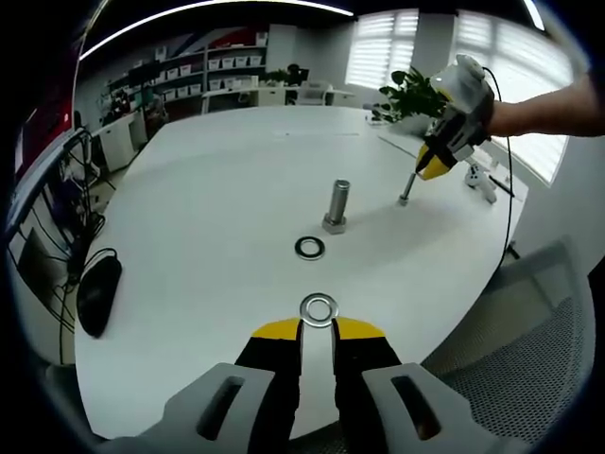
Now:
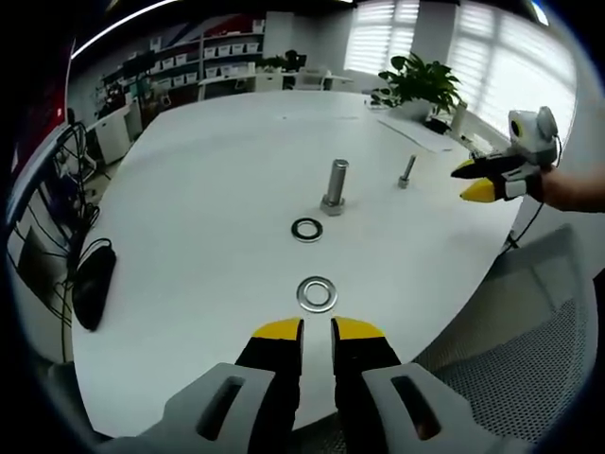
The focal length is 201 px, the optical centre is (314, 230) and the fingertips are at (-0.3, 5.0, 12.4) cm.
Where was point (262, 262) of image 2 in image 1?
[265, 278]
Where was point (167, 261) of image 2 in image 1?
[172, 273]
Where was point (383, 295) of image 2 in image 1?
[383, 309]
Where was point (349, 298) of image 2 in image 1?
[350, 310]
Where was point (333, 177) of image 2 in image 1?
[334, 197]
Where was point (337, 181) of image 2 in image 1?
[338, 201]
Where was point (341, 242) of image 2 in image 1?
[343, 259]
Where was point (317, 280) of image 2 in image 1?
[319, 296]
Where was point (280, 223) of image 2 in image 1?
[283, 241]
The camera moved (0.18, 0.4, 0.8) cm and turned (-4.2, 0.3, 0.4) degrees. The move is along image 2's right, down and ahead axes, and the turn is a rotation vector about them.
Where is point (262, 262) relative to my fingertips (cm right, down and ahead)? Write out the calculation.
Same point in image 1: (265, 278)
Lens distortion: small
Without the rotation = (265, 278) rotated by (4.2, -0.3, -0.4) degrees = (265, 263)
Shift in x = 265 − 262 = 3 px, too small to triangulate
Depth ≈ 19.6 cm
Right of the camera ≈ -5.2 cm
Down from the camera ≈ 3.2 cm
Offset = (right, down, depth) − fingertips = (-5.2, 3.2, 19.6) − (-0.3, 5.0, 12.4) = (-4.9, -1.8, 7.2) cm
Between the fingers? no
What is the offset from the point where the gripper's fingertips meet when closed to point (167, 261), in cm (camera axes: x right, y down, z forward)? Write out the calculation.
Same point in image 1: (172, 273)
Lens distortion: too large to triangulate
Depth ≈ 17.8 cm
Right of the camera ≈ -16.3 cm
Down from the camera ≈ 3.4 cm
Offset = (right, down, depth) − fingertips = (-16.3, 3.4, 17.8) − (-0.3, 5.0, 12.4) = (-16.0, -1.6, 5.4) cm
Between the fingers? no
